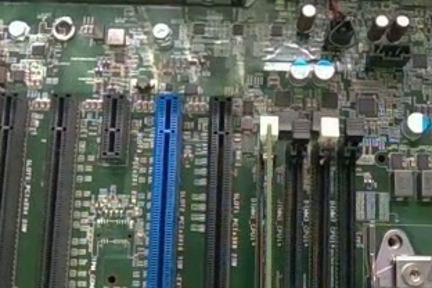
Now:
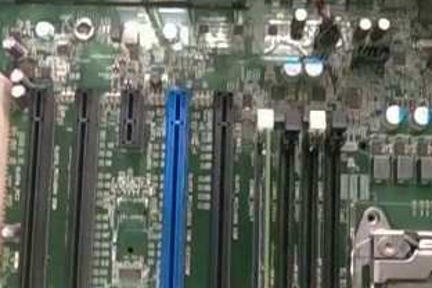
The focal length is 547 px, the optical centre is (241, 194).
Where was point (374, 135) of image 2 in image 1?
[393, 146]
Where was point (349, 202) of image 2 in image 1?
[366, 224]
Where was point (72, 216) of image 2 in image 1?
[44, 240]
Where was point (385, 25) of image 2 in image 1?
[404, 22]
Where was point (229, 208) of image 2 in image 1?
[227, 230]
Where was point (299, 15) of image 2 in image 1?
[307, 11]
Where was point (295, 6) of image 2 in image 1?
[302, 3]
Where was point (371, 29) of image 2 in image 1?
[389, 27]
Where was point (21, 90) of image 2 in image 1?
out of view
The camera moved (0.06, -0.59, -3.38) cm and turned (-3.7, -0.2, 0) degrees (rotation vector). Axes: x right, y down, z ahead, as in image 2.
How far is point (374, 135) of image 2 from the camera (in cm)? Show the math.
Same point in image 1: (393, 146)
Lens distortion: small
Without the rotation = (393, 146) rotated by (3.7, 0.2, 0) degrees = (396, 110)
Disparity in y = 110 - 135 = -25 px
Pixels from centre = 110 - 194 = -84 px
Depth = (focal length * move down - pixels from centre * move ahead) / disparity = (547 * (-0.59) - (-84) * (-3.38)) / (-25) = (-322.73 - 283.92) / (-25) = -606.65 / (-25) = 24.3 cm
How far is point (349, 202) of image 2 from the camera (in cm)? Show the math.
Same point in image 1: (366, 224)
Lens distortion: small
Without the rotation = (366, 224) rotated by (3.7, 0.2, 0) degrees = (368, 189)
Disparity in x = 368 - 349 = 19 px
Pixels from centre = 368 - 241 = 127 px
Depth = (focal length * move right - pixels from centre * move ahead) / disparity = (547 * 0.06 - 127 * (-3.38)) / 19 = (32.82 - (-429.26)) / 19 = 462.08 / 19 = 24.3 cm
